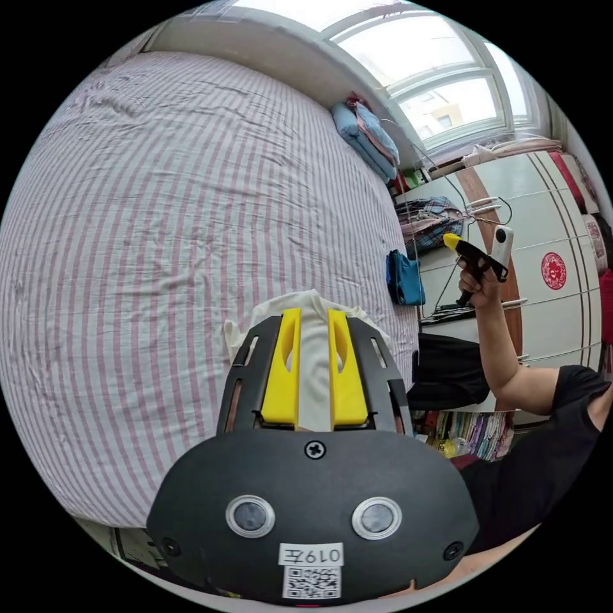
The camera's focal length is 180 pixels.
The depth of the spot at pixel (417, 300) is 1.20 m.
How much farther the spot at pixel (380, 215) is than the spot at pixel (312, 252) from the camera: 0.53 m.
Seen from the camera, the spot at pixel (424, 400) lies at a depth of 1.82 m.
The z-distance from the camera to the spot at pixel (426, 212) is 1.71 m.
The vector from the spot at pixel (440, 269) to the spot at pixel (312, 252) has a length of 2.06 m.
The spot at pixel (440, 269) has a depth from the camera of 1.89 m.
The distance from the camera to the spot at pixel (434, 378) is 1.78 m.
